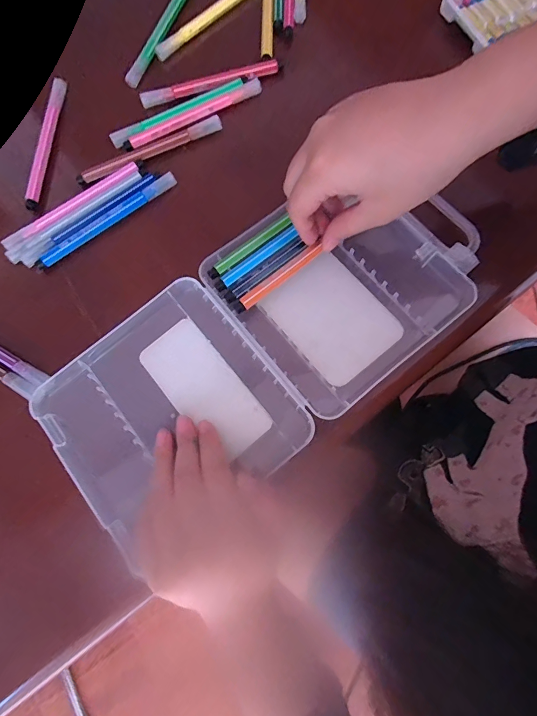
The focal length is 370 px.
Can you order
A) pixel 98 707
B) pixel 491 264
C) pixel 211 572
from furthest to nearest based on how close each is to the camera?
pixel 98 707 > pixel 491 264 > pixel 211 572

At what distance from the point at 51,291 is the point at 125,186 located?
10.8cm

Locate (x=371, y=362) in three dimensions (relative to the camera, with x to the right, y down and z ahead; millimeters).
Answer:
(77, 3, 280)

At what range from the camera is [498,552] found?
19.3cm

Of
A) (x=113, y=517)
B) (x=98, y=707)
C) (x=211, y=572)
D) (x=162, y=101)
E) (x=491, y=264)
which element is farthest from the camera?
(x=98, y=707)

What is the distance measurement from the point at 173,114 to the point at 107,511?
33.6 centimetres

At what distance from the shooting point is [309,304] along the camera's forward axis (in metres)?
0.30

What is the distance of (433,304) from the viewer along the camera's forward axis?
0.29 m

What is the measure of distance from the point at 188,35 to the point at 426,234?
29.9 cm

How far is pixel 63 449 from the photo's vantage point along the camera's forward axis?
269 mm

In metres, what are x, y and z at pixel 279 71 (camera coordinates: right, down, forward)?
(0.010, -0.270, 0.353)

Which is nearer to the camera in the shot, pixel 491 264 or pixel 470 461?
pixel 470 461

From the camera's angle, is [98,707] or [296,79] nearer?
[296,79]

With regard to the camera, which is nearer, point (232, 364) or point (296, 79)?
point (232, 364)

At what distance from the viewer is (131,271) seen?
30.7cm

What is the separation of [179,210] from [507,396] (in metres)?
0.30

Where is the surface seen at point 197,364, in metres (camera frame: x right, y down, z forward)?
(-0.055, 0.005, 0.288)

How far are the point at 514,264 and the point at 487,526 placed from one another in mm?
288

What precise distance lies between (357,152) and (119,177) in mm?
216

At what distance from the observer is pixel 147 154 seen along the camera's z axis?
0.33 metres

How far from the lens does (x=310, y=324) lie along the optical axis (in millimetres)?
293

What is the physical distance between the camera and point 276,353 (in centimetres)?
28.1

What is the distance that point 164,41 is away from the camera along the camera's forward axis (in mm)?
353
